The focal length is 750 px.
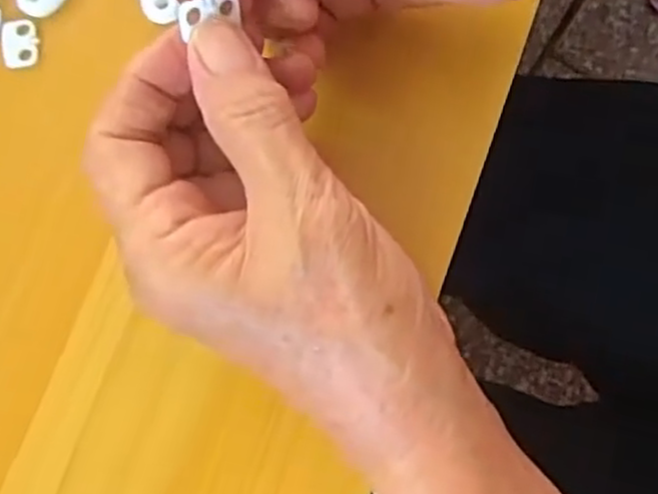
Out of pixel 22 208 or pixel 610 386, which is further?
pixel 610 386

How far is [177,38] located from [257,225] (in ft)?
0.196

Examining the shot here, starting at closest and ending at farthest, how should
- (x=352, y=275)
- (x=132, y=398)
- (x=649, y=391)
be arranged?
(x=352, y=275), (x=132, y=398), (x=649, y=391)

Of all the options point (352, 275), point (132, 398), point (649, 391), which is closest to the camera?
point (352, 275)

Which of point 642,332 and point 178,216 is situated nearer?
point 178,216

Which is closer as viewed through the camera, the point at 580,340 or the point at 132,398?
the point at 132,398

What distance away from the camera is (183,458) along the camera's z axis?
261 millimetres

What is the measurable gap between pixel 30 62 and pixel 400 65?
0.449ft

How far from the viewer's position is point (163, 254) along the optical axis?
0.199 meters

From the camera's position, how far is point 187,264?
0.197 meters

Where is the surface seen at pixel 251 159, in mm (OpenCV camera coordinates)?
(-20, -23, 197)

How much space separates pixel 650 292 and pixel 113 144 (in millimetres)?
305

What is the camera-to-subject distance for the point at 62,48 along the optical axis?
286mm

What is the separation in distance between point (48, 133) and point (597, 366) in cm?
29.3

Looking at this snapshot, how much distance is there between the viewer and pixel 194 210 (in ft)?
0.684

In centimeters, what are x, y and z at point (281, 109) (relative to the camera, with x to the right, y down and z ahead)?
(-1.2, -3.7, 20.0)

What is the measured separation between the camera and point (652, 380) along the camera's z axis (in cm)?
38.7

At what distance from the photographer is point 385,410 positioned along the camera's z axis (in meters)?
0.197

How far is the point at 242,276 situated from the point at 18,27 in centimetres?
15.6

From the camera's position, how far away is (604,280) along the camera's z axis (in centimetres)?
40.7

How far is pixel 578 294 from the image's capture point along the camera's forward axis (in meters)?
0.409

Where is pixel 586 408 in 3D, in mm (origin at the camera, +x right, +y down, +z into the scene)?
(137, 86, 391)

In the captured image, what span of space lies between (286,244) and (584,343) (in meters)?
0.266
